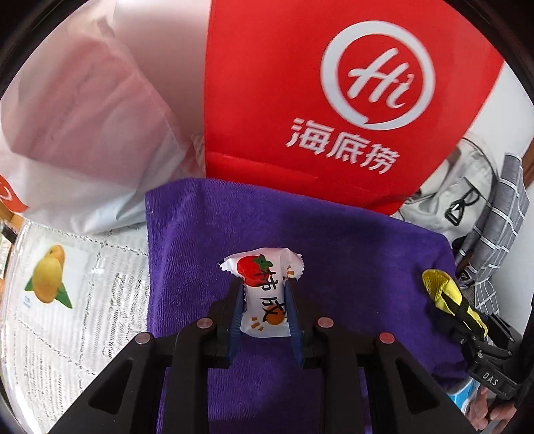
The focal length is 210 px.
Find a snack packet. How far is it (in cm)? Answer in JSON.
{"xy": [263, 293], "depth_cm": 10.9}
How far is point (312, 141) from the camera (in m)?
0.141
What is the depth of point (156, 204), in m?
0.141
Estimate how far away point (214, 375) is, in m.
0.112
